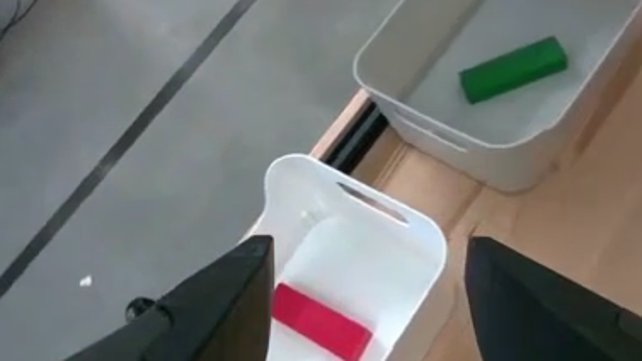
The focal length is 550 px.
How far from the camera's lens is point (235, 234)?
154.1 cm

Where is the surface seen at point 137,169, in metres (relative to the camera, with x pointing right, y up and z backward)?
(-0.601, 0.037, -1.813)

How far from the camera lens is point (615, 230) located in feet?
1.110

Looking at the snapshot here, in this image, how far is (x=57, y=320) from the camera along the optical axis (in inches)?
65.37

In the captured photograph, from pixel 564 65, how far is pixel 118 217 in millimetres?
1595

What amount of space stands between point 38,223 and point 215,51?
2.761 feet

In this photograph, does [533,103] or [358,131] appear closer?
[533,103]

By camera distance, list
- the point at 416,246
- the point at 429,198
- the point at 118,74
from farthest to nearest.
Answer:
the point at 118,74 > the point at 429,198 > the point at 416,246

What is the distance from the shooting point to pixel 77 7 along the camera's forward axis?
2.423m

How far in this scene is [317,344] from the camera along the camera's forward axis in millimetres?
376

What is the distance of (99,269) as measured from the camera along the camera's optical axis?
1685mm

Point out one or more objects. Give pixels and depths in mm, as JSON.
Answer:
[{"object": "green block", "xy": [513, 68], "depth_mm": 408}, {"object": "crimson block", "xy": [324, 324], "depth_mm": 380}]

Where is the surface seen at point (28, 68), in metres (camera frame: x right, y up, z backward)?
(-1.246, 0.476, -2.343)

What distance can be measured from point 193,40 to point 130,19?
400 mm

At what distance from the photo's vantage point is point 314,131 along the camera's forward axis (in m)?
1.585

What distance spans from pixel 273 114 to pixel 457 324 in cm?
138.1

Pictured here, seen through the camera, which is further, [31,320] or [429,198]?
[31,320]

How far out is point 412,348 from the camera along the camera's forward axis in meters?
0.314
